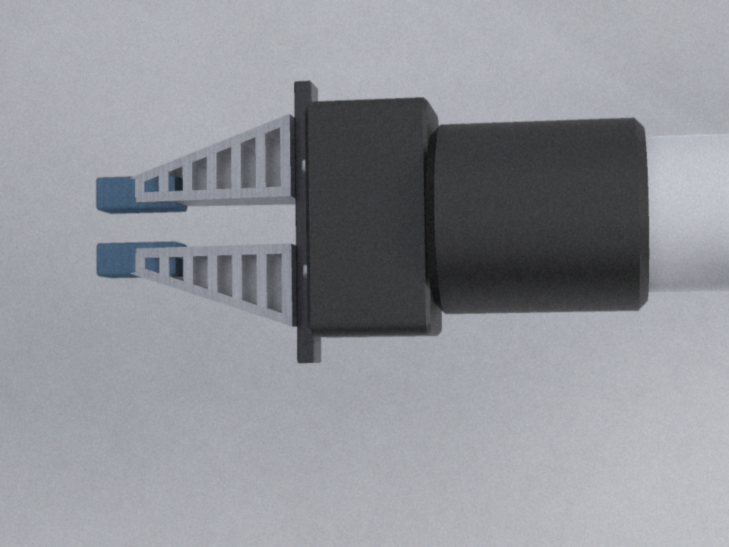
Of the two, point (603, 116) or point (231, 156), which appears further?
point (603, 116)

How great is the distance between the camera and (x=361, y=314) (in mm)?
485

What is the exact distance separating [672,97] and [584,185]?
315mm

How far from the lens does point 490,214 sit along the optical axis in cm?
47.0

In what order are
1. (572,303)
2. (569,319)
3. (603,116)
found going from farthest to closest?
(603,116)
(569,319)
(572,303)

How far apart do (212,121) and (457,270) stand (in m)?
0.312

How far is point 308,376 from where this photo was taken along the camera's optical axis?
0.687 m

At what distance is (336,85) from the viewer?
77.0cm

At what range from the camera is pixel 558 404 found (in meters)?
0.678

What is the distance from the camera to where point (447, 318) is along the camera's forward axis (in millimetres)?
701

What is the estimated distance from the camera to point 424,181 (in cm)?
48.4

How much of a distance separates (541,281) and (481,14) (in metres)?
0.345

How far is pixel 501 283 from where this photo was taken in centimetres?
47.8

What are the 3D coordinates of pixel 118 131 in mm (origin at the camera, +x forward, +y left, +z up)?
(758, 122, 70)

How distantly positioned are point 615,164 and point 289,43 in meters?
0.347

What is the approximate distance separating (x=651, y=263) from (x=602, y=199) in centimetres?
2.7

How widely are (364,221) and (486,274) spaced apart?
4.3cm

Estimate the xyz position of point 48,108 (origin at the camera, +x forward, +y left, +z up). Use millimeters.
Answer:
(766, 159, 83)

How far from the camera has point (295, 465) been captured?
665 mm

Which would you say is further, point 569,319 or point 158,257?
point 569,319

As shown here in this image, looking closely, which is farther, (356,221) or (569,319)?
(569,319)

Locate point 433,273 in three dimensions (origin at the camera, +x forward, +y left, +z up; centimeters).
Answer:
(48.0, -2.2, 0.0)

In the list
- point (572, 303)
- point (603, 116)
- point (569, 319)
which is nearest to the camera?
point (572, 303)
